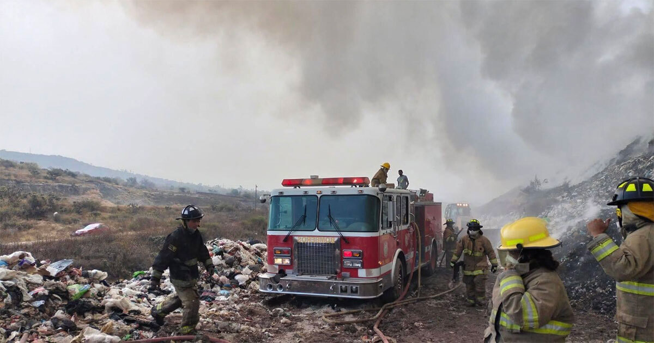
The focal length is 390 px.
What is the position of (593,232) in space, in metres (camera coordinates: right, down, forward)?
(1.81, 0.41, 2.66)

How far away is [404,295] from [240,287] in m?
3.54

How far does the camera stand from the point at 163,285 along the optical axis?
7922mm

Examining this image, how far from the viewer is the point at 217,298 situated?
25.1 feet

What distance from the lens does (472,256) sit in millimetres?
7355

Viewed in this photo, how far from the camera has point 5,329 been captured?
5.01m

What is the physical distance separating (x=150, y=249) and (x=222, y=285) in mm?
5015

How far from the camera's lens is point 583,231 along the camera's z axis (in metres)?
9.80

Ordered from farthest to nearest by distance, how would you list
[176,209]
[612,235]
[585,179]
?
[176,209], [585,179], [612,235]

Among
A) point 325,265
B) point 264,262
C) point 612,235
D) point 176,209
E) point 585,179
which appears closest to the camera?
point 325,265

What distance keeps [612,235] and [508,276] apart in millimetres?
7686

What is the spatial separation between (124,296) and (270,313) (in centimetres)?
248

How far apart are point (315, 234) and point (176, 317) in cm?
260

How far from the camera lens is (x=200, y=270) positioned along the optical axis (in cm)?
917

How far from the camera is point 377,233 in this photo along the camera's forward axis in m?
6.57

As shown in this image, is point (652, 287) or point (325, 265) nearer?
point (652, 287)

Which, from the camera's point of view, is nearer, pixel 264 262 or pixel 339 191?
pixel 339 191

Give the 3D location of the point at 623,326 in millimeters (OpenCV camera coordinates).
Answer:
(2010, 1056, 2662)

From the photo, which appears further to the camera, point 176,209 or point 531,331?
point 176,209

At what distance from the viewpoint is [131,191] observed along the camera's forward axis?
44.2 metres

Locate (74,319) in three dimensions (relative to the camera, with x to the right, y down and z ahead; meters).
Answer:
(-3.58, 2.11, 5.56)

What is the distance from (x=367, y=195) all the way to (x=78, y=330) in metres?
4.66

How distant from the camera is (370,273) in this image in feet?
21.2
